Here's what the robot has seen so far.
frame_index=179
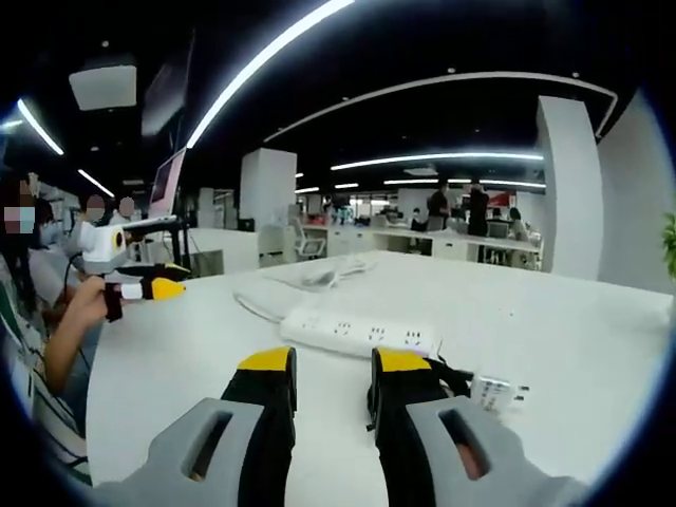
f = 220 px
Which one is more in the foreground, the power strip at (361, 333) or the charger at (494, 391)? the charger
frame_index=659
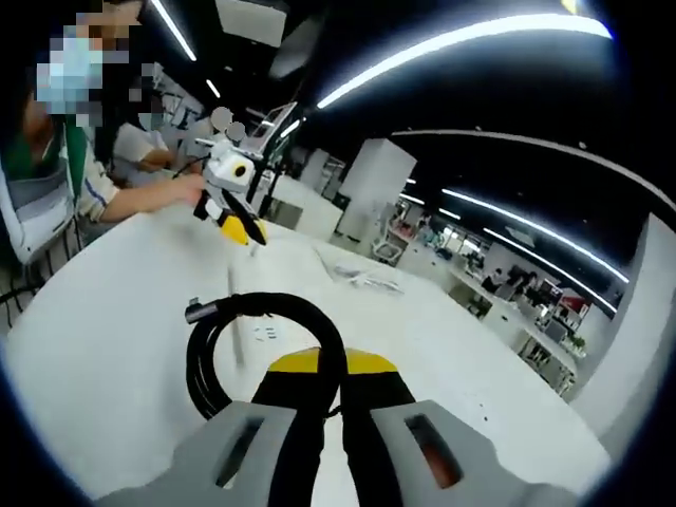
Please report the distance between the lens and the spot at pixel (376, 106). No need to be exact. 339 centimetres
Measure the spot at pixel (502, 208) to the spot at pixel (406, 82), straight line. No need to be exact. 313 centimetres
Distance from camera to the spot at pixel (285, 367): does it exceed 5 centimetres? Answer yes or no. yes
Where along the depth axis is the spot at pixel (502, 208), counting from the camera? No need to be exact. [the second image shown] 361 centimetres
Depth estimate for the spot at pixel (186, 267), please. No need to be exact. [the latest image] 29 centimetres
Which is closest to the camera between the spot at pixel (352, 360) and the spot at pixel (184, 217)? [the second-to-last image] the spot at pixel (352, 360)
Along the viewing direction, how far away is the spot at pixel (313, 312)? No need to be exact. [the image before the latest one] 33 centimetres
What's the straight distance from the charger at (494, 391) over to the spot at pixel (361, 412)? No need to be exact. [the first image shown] 13 centimetres
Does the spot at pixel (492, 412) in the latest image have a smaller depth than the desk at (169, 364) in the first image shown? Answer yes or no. no
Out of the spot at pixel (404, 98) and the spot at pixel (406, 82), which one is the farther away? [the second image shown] the spot at pixel (404, 98)
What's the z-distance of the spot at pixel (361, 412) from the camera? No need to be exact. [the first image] 17 centimetres
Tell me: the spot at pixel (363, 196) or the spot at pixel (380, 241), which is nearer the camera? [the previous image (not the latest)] the spot at pixel (380, 241)
